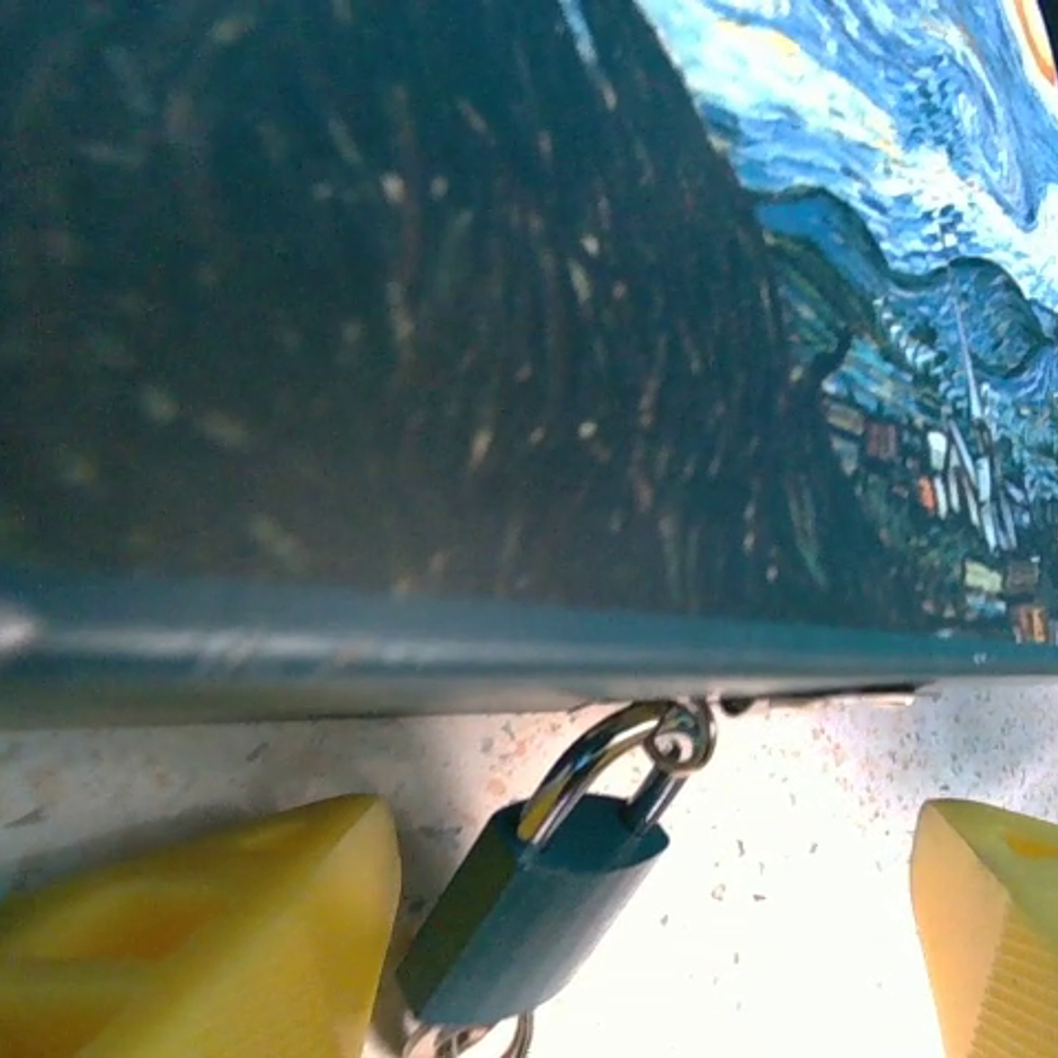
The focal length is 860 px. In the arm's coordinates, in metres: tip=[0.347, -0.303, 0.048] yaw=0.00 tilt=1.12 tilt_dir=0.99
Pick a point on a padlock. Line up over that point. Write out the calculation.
Padlock: at (556, 860)
Going straight down, the gripper lands at: (639, 843)
Gap right in the picture ≈ -0.011 m
Gap up in the picture ≈ -0.002 m
Picture right, in the arm's axes = (cos(yaw), sin(yaw)) = (cos(0.00), sin(0.00)) = (1.000, 0.000)
Picture up, in the arm's axes = (-sin(yaw), cos(yaw)) = (0.000, 1.000)
Move = gap right × picture right + gap up × picture up = -0.011 × (1.000, 0.000) + (-0.002) × (0.000, 1.000) = (-0.011, -0.002) m
Goal = tip + move = (0.347, -0.303) + (-0.011, -0.002) = (0.336, -0.305) m
Length of the move = √((-0.011)² + (-0.002)²) = 0.011 m
Lined up to begin with (within 0.02 m)? 0.011 < 0.02, so yes
